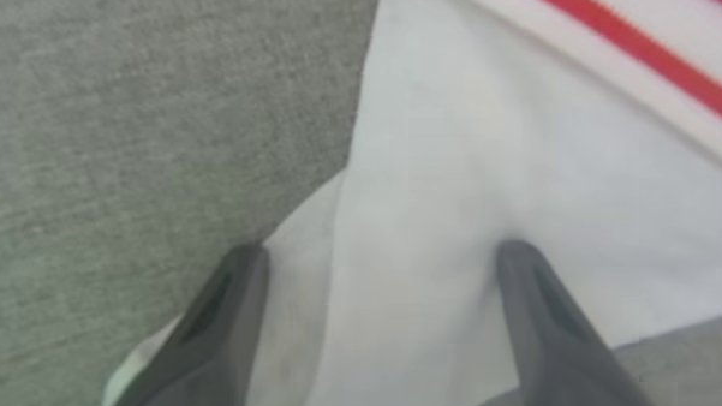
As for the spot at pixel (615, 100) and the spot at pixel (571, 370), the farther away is the spot at pixel (615, 100).
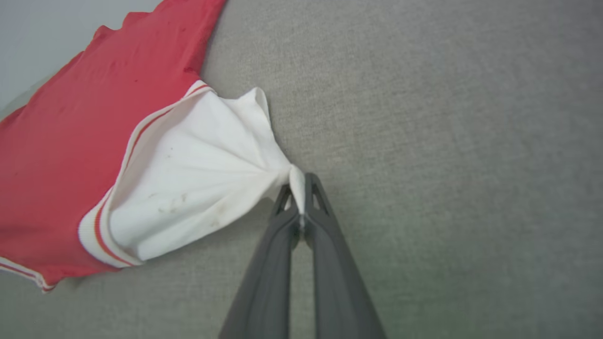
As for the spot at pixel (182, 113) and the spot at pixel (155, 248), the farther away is the spot at pixel (182, 113).
